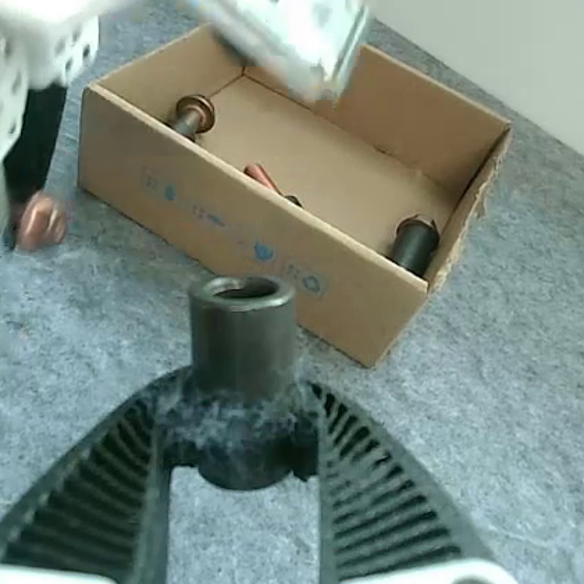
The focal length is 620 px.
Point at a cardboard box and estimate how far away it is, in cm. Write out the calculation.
Location: (239, 231)
Edges: (141, 59), (458, 257)
Span in pixels = sqrt((458 - 141)**2 + (257 - 59)**2) = 374 px
Physical span ~ 16.0 cm
Distance = focal length * physical span / span in pixels = 620 * 16.0 / 374 = 26.5 cm
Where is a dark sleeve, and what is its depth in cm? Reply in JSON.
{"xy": [239, 337], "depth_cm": 10.0}
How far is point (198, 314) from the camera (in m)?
0.10
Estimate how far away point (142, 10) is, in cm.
40.2
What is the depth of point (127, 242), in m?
0.27
